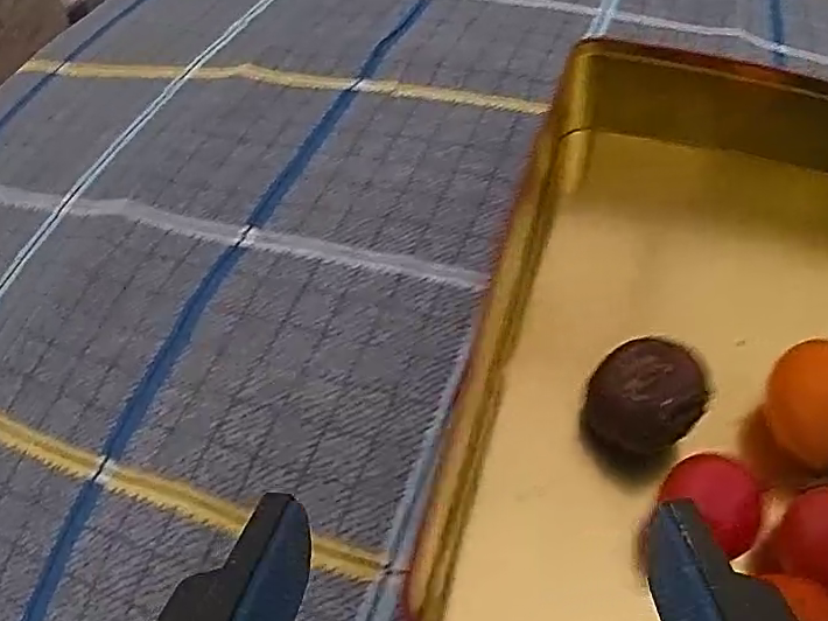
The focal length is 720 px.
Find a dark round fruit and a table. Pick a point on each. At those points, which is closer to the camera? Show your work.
Dark round fruit: pixel (645, 393), depth: about 19.6 cm
Table: pixel (194, 187), depth: about 29.3 cm
Depths: 19.6 < 29.3
Answer: dark round fruit
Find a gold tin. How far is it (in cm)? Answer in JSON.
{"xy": [715, 116], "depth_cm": 28.2}
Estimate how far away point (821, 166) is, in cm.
28.3
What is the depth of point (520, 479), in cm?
20.7
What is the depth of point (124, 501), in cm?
20.3
